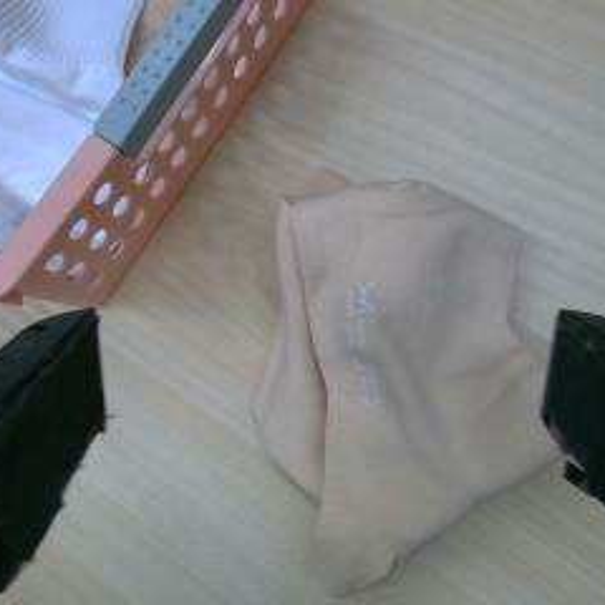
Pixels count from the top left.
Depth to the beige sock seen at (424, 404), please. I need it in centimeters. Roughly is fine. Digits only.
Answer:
21
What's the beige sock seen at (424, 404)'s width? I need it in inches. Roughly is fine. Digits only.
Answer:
4
